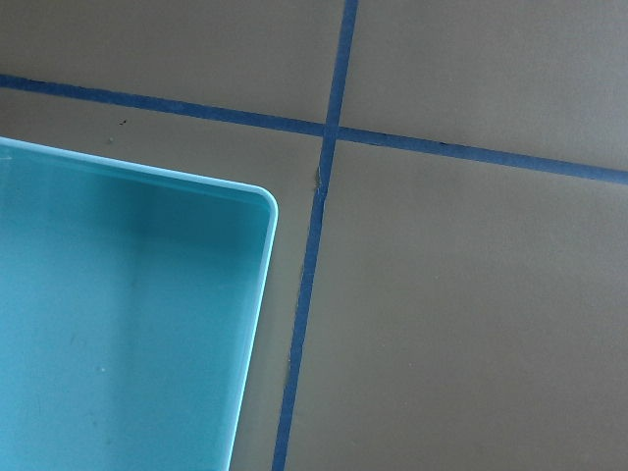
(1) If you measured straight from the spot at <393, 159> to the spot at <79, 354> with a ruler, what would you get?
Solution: Estimated: 29.3 centimetres.
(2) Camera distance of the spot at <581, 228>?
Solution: It's roughly 36.0 centimetres from the lens.
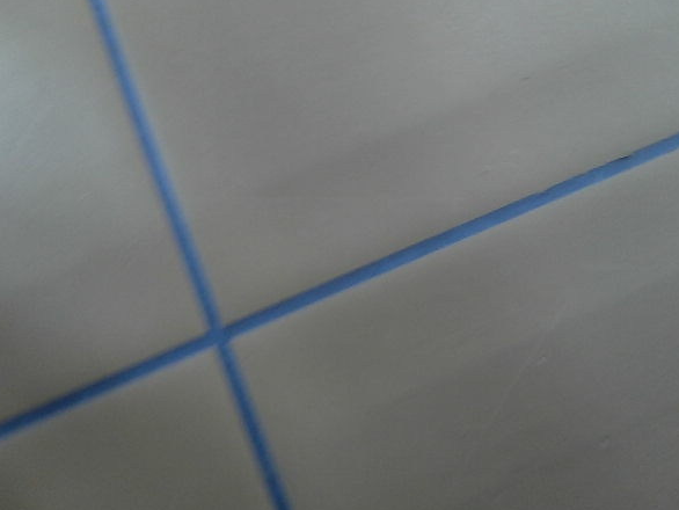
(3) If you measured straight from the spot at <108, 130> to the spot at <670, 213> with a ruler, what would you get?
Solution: Estimated: 38.6 centimetres.
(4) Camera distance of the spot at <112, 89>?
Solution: It's roughly 37.4 centimetres from the lens.
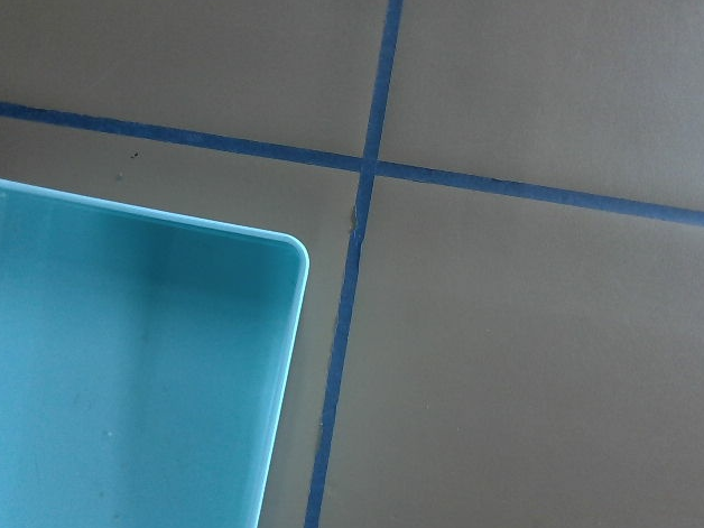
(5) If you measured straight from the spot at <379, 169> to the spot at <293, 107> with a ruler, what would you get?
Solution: Estimated: 7.3 centimetres.
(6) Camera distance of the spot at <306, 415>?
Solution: It's roughly 36.7 centimetres from the lens.
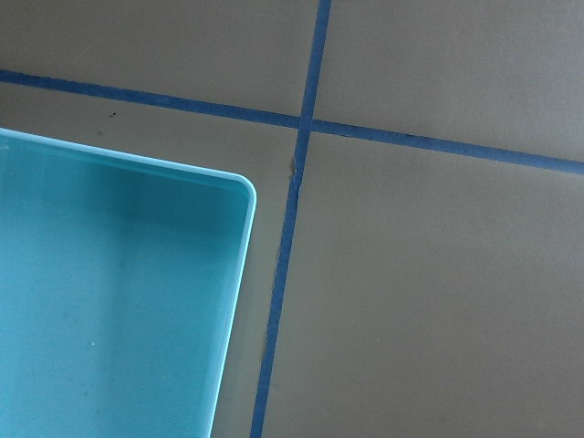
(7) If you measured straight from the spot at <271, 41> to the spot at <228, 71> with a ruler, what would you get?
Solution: Estimated: 4.4 centimetres.
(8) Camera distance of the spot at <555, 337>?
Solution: It's roughly 36.8 centimetres from the lens.
